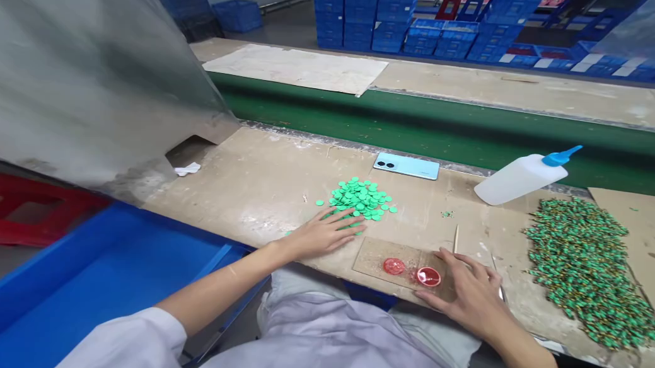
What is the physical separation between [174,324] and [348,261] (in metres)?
0.266

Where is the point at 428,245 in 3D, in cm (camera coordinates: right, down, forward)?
(20.4, 16.2, 37.8)

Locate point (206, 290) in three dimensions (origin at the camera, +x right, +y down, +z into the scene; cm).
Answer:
(-17.4, 20.3, 29.2)

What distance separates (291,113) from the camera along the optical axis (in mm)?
698

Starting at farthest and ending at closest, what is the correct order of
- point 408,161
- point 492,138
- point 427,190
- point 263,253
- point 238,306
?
point 238,306
point 492,138
point 408,161
point 427,190
point 263,253

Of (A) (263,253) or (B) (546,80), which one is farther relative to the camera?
(B) (546,80)

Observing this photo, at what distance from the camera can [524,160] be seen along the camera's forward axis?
13.10 inches

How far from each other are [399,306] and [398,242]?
0.306 metres

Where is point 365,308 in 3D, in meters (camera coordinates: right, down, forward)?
(0.088, 0.380, 0.441)

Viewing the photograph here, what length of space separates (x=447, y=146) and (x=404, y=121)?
179 mm

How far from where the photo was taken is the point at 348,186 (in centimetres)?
47.5

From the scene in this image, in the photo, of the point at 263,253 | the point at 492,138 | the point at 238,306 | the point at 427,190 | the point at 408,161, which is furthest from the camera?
the point at 238,306

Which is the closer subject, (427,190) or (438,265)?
(438,265)

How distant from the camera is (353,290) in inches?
21.67

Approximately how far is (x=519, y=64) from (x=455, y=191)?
317.7 centimetres

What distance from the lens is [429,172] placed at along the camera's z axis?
0.491 m

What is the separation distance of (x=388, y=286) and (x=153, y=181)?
2.005 ft

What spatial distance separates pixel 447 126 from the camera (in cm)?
61.9

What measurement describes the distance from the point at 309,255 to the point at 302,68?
1.026m

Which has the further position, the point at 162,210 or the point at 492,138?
the point at 492,138

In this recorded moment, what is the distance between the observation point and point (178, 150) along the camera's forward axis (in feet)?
1.987

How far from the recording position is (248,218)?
456mm

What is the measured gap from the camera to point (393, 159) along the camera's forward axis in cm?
52.6
